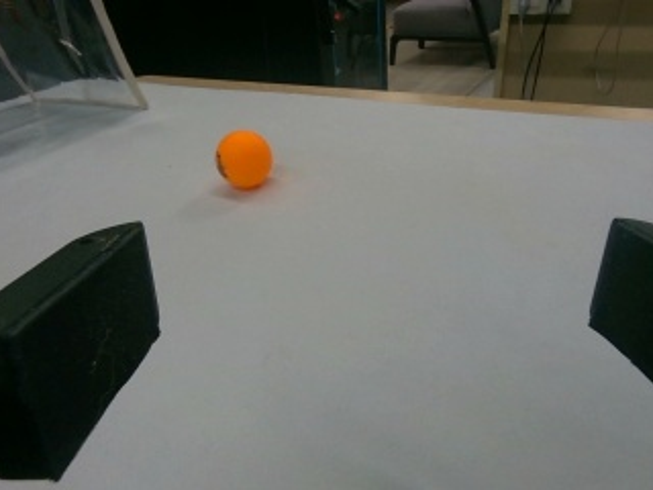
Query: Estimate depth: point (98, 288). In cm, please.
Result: Depth: 7.1 cm.
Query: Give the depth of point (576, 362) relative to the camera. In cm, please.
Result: I'd say 16.7 cm.
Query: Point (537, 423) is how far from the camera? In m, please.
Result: Approximately 0.149 m.
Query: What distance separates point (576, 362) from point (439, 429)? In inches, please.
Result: Roughly 2.4 in.
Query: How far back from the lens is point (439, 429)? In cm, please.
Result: About 15.2 cm from the camera.
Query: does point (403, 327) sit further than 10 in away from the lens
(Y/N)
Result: N
